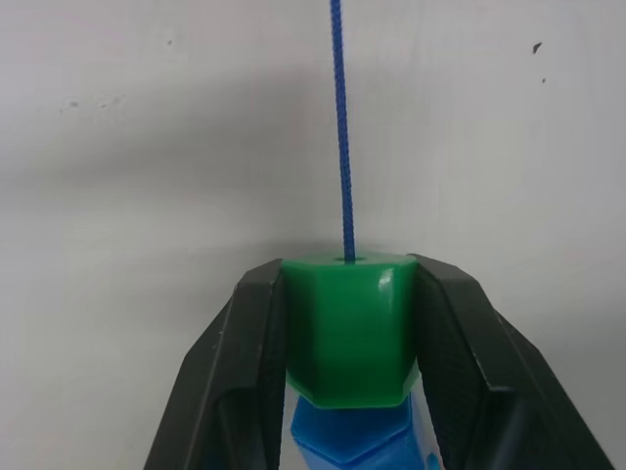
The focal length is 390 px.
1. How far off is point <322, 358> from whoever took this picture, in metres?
The depth is 0.082 metres.
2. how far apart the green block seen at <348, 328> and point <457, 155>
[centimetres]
Best guess: 5.8 centimetres.
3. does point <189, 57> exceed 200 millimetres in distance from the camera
No
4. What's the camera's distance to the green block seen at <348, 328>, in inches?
Around 3.1 inches.
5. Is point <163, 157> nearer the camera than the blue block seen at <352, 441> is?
No
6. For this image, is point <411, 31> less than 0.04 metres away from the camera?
No
